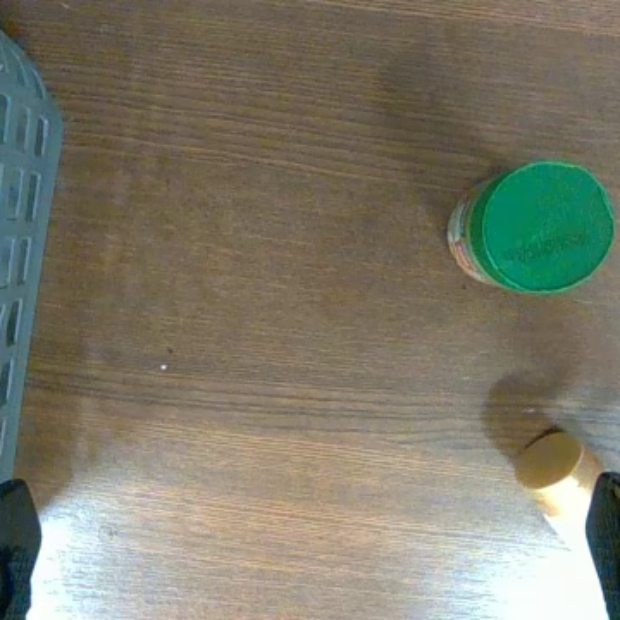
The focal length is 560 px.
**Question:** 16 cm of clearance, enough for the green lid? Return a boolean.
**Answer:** true

